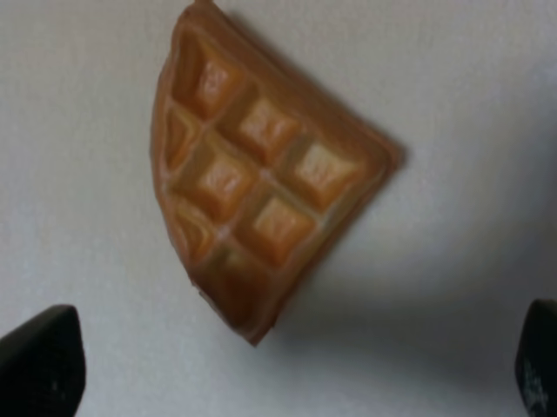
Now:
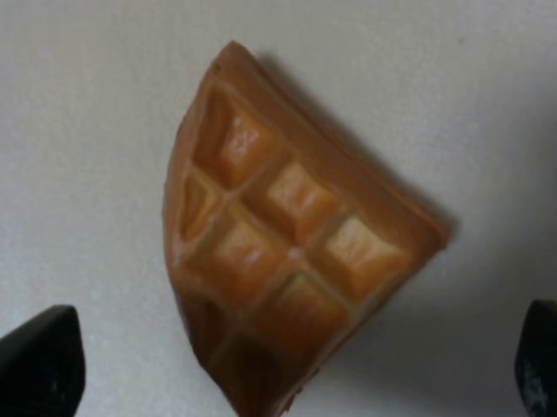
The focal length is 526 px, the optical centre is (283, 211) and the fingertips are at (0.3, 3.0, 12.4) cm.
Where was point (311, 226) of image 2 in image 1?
[278, 149]
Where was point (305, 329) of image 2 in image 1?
[281, 243]
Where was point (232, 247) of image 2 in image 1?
[213, 177]
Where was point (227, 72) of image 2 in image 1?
[196, 17]
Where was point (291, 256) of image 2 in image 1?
[262, 176]
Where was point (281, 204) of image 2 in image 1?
[253, 138]
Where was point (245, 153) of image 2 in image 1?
[217, 92]
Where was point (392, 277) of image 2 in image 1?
[351, 187]
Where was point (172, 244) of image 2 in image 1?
[159, 171]
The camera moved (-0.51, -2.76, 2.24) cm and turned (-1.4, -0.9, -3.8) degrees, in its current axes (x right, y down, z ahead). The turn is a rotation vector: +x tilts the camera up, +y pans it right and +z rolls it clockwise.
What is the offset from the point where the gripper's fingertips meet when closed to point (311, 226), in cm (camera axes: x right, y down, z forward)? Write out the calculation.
In image 1: (278, 149)
Lens distortion: small
With the camera's turn undone = (278, 149) rotated by (1.4, 0.9, 3.8) degrees = (291, 136)
Disparity in y = 136 - 226 = -90 px
Pixels from centre = 136 - 211 = -75 px
Depth = (focal length · move down - pixels from centre · move ahead) / disparity = (526 · (-2.76) - (-75) · 2.24) / (-90) = (-1451.76 - (-168)) / (-90) = -1283.76 / (-90) = 14.3 cm
Right of the camera = (x - centre x) · depth / focal length = (311 - 283) · 14.3 / 526 = 0.8 cm
Down from the camera = (y - centre y) · depth / focal length = (226 - 211) · 14.3 / 526 = 0.4 cm
From the fingertips = (right, down, depth) - fingertips = (0.8, 0.4, 14.3) - (0.3, 3.0, 12.4) = (0.5, -2.6, 1.9) cm
Between the fingers? no
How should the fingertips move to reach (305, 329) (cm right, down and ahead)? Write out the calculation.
In image 1: (281, 243)
Lens distortion: small
With the camera's turn undone = (281, 243) rotated by (1.4, 0.9, 3.8) degrees = (288, 230)
Disparity in y = 230 - 329 = -99 px
Pixels from centre = 230 - 211 = 19 px
Depth = (focal length · move down - pixels from centre · move ahead) / disparity = (526 · (-2.76) - 19 · 2.24) / (-99) = (-1451.76 - 42.56) / (-99) = -1494.32 / (-99) = 15.1 cm
Right of the camera = (x - centre x) · depth / focal length = (305 - 283) · 15.1 / 526 = 0.6 cm
Down from the camera = (y - centre y) · depth / focal length = (329 - 211) · 15.1 / 526 = 3.4 cm
From the fingertips = (right, down, depth) - fingertips = (0.6, 3.4, 15.1) - (0.3, 3.0, 12.4) = (0.3, 0.4, 2.7) cm
Between the fingers? no
